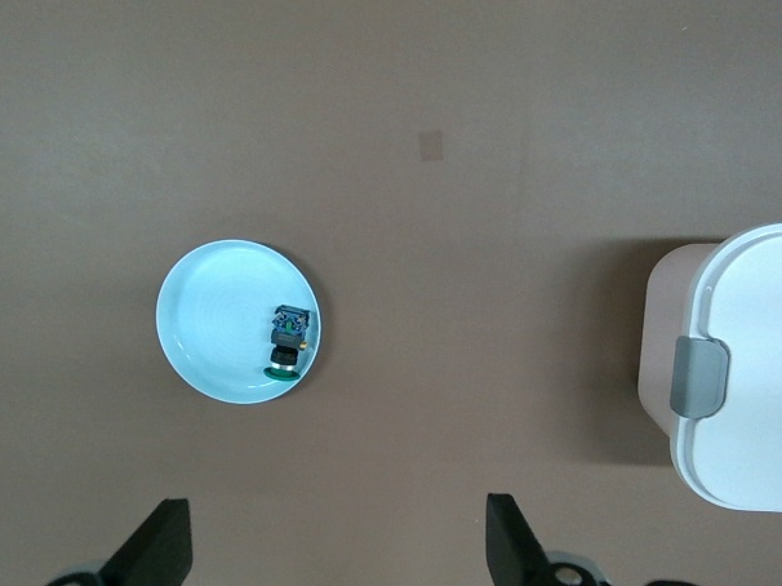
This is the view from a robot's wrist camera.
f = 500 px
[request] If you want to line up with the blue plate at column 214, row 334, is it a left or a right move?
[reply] left
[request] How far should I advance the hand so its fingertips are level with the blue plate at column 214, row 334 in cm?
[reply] about 40.6 centimetres
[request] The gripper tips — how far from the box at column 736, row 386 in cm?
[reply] about 36.7 centimetres
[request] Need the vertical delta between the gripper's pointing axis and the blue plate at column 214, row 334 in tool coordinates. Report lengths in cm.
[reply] up 0.4 centimetres
